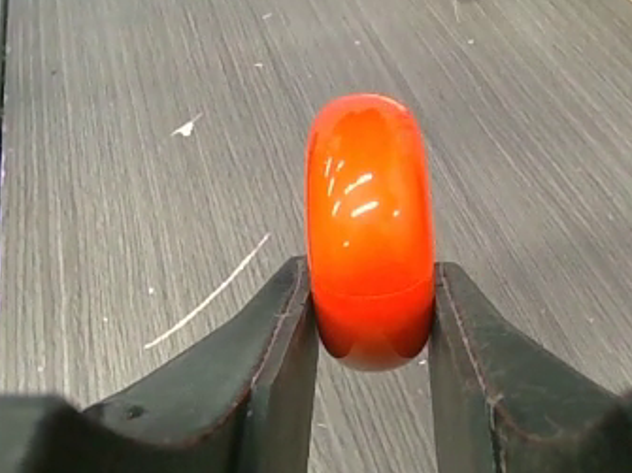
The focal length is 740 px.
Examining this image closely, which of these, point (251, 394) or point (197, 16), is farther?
point (197, 16)

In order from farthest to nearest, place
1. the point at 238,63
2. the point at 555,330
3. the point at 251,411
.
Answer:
1. the point at 238,63
2. the point at 555,330
3. the point at 251,411

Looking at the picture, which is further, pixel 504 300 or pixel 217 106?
pixel 217 106

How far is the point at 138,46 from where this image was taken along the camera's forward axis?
1.578ft

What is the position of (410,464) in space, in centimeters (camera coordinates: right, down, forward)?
(3.6, 8.6, 28.4)

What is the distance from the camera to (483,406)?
0.076 meters

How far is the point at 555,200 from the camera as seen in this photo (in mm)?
367

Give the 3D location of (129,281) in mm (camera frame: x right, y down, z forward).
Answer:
(-85, 20, 352)

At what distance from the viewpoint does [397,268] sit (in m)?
0.112

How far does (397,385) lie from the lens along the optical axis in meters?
0.306

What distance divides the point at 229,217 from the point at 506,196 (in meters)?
0.140

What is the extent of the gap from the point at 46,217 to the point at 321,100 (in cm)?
16.2

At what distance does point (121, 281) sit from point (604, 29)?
339mm

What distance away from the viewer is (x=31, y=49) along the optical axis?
1.587ft

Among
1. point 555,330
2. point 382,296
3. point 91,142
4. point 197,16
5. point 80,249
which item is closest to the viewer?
point 382,296

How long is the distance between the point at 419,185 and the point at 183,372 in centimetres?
4.8

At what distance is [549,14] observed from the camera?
0.480 meters

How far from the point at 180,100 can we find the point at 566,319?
253 mm

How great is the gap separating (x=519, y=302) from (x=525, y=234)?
0.041 m

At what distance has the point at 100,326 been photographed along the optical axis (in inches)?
13.23

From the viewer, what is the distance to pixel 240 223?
0.371 metres

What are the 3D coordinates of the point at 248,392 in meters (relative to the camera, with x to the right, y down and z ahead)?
(-0.007, 0.017, 0.084)

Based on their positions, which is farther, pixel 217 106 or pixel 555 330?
pixel 217 106
